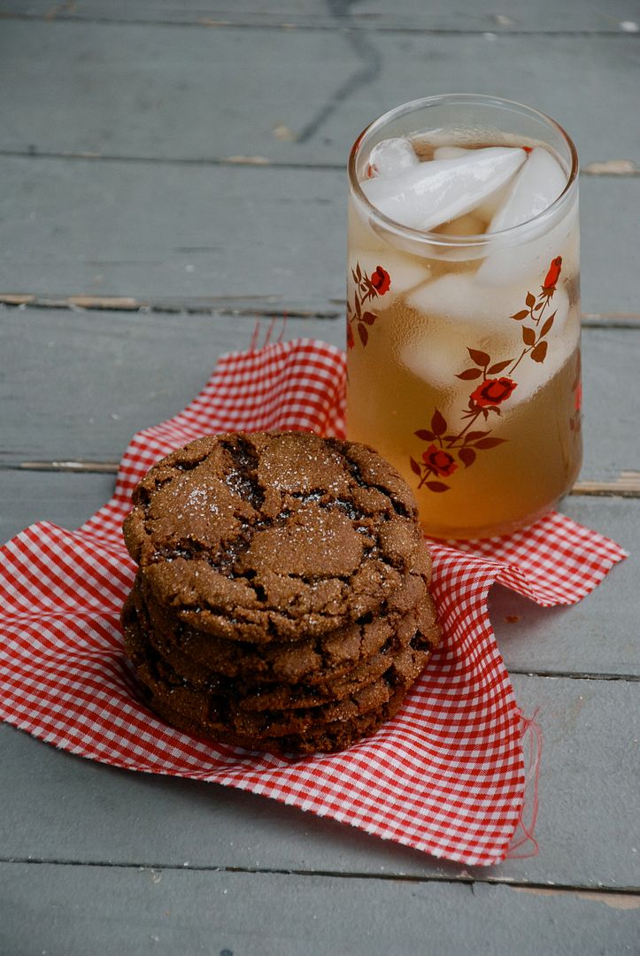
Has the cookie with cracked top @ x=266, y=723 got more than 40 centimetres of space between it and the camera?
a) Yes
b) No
a
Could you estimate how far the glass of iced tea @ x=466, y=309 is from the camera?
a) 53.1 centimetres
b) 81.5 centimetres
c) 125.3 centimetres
a
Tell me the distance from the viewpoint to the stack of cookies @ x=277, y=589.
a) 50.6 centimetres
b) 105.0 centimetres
a
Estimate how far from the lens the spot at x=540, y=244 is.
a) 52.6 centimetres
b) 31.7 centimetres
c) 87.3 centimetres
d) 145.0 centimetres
a
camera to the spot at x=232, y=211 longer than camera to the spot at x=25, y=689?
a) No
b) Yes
b
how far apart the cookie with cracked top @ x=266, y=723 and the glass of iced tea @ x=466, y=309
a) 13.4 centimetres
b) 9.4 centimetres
a
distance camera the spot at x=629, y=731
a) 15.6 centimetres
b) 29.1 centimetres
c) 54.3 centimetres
c
